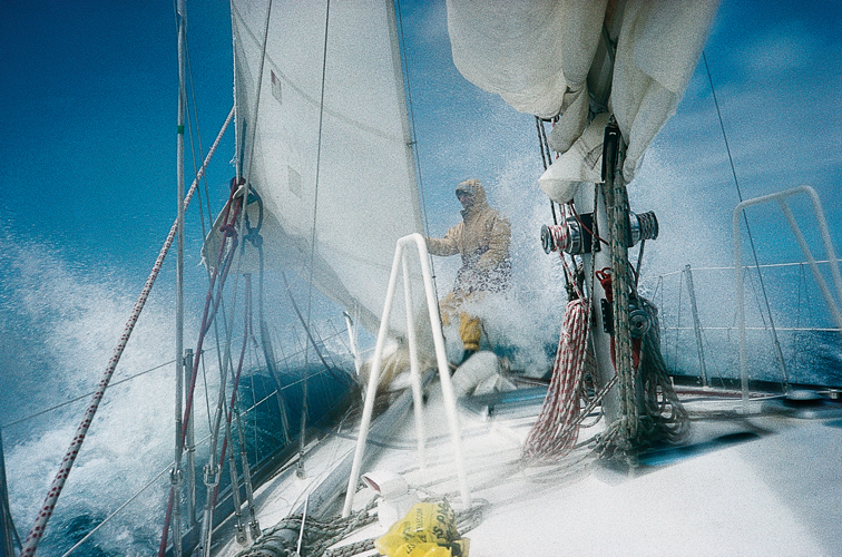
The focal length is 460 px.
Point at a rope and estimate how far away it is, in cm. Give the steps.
Pixel: (563, 390)
Edges: (546, 459), (584, 299)
Span in pixels = √((584 − 546)² + (459 − 299)²) = 164 px
Real span ≈ 60.4 cm
Depth = focal length × real span ÷ span in pixels = 460 × 60.4 ÷ 164 = 169.4 cm
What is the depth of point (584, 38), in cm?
126.6
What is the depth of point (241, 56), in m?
2.172
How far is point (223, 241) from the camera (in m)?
1.874
